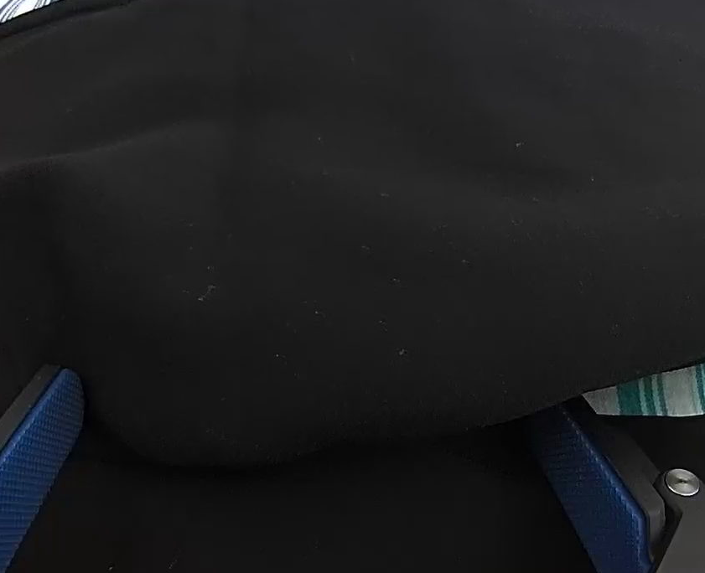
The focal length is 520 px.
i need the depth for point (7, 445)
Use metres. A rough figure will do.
The camera is 0.07 m from point (7, 445).
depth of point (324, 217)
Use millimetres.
Approximately 92 mm.
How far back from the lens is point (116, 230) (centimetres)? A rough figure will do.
9 cm or so.
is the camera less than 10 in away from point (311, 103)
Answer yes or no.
yes
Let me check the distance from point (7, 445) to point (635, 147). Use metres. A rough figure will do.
roughly 0.14 m
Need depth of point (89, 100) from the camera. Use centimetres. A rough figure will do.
The depth is 13 cm.
